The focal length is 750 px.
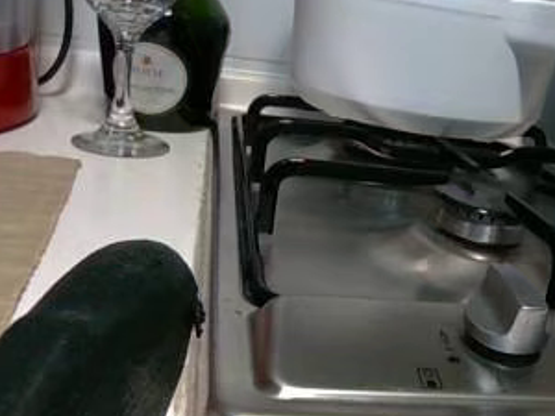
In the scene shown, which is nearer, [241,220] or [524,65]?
[241,220]

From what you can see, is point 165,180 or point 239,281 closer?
point 239,281

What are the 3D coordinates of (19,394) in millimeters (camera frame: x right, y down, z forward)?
(-21, 16, 65)

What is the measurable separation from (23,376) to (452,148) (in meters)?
0.42

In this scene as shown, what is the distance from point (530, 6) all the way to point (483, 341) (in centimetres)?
26.3

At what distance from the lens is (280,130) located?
1.560 feet

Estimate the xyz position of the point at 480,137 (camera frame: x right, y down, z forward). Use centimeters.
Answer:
(13.0, -4.5, 47.0)

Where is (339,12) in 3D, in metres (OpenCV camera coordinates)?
(0.039, -0.122, 0.468)

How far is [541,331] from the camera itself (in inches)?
9.47

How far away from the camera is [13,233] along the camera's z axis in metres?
0.36

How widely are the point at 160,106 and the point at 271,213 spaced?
239mm

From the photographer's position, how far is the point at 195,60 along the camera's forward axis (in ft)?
1.89

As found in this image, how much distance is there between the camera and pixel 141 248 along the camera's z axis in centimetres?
9.5

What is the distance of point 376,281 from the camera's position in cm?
31.3

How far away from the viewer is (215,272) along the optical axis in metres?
0.31

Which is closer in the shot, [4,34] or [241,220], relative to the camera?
[241,220]

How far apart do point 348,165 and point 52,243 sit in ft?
0.46

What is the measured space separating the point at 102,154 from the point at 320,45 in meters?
0.16

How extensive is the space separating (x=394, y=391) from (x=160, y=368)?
152 millimetres

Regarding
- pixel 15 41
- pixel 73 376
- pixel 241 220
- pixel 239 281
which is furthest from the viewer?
pixel 15 41

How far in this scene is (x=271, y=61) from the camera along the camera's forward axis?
683 mm

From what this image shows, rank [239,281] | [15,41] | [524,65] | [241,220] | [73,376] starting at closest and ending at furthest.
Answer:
[73,376], [239,281], [241,220], [524,65], [15,41]

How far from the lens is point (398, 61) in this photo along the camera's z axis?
0.45m
